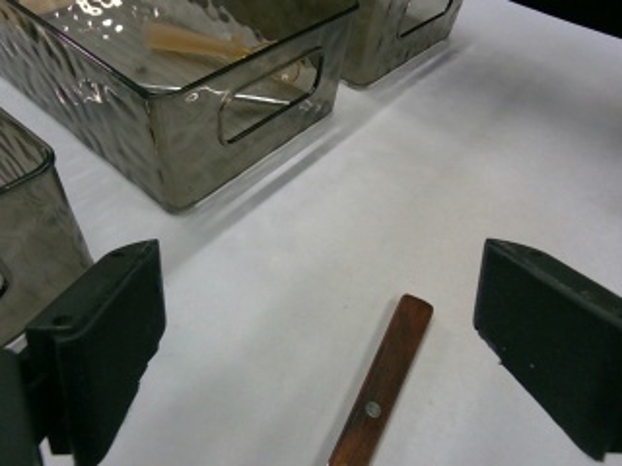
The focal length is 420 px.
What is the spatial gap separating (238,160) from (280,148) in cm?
4.3

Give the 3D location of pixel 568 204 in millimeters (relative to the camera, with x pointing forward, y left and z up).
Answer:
(280, -166, 18)

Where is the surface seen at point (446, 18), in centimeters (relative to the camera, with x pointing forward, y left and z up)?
(37.9, -11.9, 19.0)

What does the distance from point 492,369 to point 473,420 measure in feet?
0.091

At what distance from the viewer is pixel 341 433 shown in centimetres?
16.5

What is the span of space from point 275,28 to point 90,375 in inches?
11.59

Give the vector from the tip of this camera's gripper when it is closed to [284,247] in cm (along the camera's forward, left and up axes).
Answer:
(11.4, 1.8, 0.0)

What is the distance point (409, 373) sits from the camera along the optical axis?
0.192 meters

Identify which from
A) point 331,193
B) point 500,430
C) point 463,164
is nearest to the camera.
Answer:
point 500,430

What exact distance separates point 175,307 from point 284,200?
0.090m

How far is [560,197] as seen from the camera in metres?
0.284

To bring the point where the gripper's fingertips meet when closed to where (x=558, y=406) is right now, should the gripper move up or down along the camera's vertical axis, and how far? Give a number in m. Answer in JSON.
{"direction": "down", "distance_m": 0.024}

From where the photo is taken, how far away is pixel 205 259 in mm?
215

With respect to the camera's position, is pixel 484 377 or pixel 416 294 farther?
pixel 416 294

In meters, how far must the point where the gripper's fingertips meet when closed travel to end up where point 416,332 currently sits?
0.103

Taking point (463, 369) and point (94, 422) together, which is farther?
point (463, 369)

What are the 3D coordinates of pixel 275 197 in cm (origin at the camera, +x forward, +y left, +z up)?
(25.0, 2.2, 2.1)

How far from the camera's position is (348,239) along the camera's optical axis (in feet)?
0.777

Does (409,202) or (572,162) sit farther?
(572,162)

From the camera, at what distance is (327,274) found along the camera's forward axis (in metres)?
0.220

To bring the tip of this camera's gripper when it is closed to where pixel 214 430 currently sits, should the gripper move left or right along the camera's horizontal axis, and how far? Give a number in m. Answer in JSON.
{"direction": "left", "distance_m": 0.042}

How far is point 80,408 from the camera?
6.3cm

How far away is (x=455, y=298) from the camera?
0.222m

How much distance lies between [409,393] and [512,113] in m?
0.253

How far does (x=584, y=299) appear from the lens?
7.3 centimetres

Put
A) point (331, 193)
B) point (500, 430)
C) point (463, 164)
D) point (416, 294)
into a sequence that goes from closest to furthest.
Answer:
point (500, 430) → point (416, 294) → point (331, 193) → point (463, 164)

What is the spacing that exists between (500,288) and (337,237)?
148 millimetres
